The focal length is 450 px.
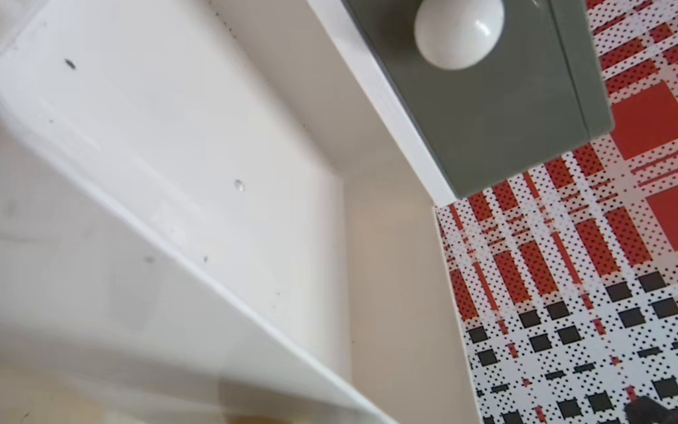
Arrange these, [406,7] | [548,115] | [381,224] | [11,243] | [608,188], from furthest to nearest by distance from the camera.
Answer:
[608,188] > [381,224] > [548,115] > [406,7] > [11,243]

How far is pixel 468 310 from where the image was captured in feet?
2.226

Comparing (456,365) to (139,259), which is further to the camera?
(456,365)

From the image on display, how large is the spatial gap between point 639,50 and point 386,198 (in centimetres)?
53.2

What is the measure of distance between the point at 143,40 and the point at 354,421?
0.438 feet

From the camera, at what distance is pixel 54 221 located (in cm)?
5.4

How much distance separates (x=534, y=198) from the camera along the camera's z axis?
0.665 m

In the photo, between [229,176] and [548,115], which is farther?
[548,115]

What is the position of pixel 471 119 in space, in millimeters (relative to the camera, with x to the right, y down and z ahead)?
(56, -38, 215)

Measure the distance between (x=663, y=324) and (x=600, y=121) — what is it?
18.94 inches

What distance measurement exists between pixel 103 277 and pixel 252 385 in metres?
0.041

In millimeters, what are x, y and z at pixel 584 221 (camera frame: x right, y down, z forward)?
(302, 14, 640)

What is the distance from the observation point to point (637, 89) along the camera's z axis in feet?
2.094

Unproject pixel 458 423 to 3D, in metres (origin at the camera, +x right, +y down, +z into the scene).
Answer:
(0.044, 0.078, 0.184)

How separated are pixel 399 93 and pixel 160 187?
0.363 ft

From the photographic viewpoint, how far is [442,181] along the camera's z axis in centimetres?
23.8

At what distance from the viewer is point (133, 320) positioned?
71 mm

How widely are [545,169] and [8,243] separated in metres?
0.685

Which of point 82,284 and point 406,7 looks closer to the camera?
point 82,284

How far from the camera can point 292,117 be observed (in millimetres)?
247

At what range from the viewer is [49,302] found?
0.066 metres

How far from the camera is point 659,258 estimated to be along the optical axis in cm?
60.7

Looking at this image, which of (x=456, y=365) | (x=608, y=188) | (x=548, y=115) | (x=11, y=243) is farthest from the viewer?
(x=608, y=188)
